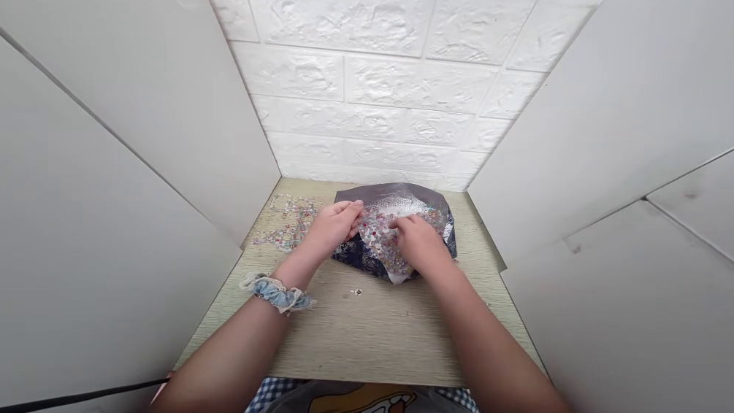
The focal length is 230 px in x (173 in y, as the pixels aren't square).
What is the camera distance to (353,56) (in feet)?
0.956

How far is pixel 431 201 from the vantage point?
1.469 ft

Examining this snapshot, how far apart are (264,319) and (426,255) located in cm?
19.3

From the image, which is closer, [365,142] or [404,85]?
[404,85]

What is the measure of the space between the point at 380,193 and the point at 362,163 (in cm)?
8.3

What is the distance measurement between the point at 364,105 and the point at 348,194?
20.1 cm

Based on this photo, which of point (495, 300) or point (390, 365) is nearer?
point (390, 365)

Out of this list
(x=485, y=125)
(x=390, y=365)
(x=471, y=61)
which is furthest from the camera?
(x=485, y=125)

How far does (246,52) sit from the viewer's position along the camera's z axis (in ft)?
0.976

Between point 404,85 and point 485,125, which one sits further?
point 485,125

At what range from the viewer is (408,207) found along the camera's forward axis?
1.433 feet

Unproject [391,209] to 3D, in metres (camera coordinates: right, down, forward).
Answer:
(0.046, 0.006, 0.434)

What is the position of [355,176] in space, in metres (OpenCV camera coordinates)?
(-0.023, -0.083, 0.485)

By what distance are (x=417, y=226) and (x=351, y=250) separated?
105 millimetres

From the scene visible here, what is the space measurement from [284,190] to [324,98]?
9.10 inches

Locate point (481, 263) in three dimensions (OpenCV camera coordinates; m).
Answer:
(0.182, 0.121, 0.367)

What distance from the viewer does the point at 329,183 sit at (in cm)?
49.2

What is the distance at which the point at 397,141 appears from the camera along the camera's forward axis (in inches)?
15.75

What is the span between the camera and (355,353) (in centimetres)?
26.3

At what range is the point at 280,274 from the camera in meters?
0.243

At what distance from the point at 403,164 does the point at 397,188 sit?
0.068 m

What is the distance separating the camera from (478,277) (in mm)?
349

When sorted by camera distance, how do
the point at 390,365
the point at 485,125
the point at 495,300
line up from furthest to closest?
the point at 485,125, the point at 495,300, the point at 390,365
